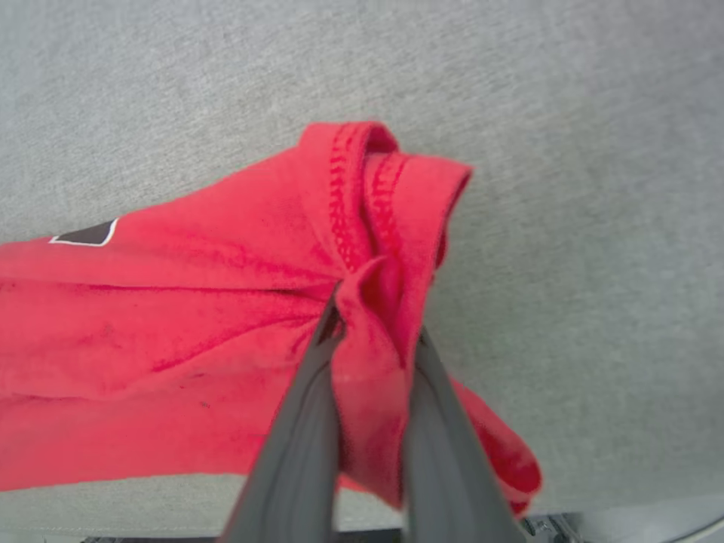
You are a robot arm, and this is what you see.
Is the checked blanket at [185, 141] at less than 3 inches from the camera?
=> I can't answer that: there isn't a checked blanket in the photo.
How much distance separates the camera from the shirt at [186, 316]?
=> approximately 5.9 inches
